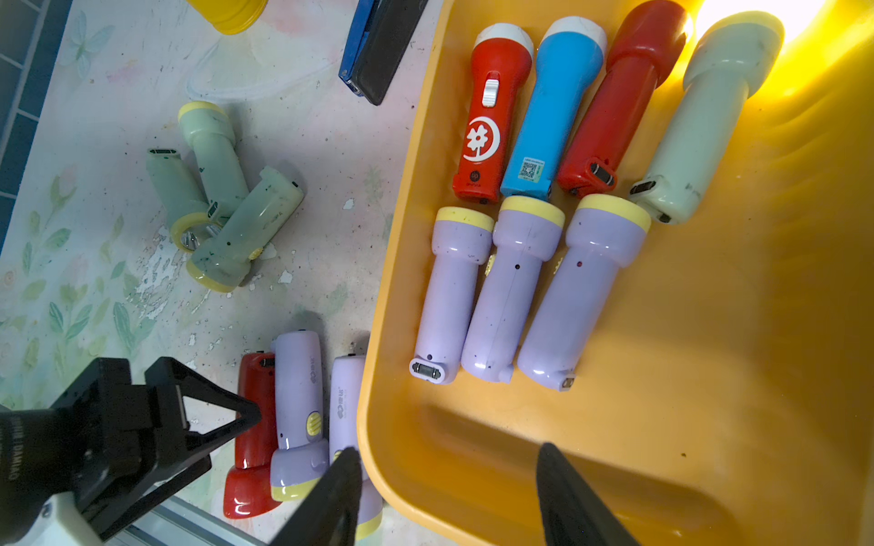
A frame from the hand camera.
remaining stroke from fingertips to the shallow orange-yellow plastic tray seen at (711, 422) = 8.2 cm.
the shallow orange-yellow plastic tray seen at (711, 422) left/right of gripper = Right.
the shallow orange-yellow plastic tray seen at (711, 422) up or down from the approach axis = Down.
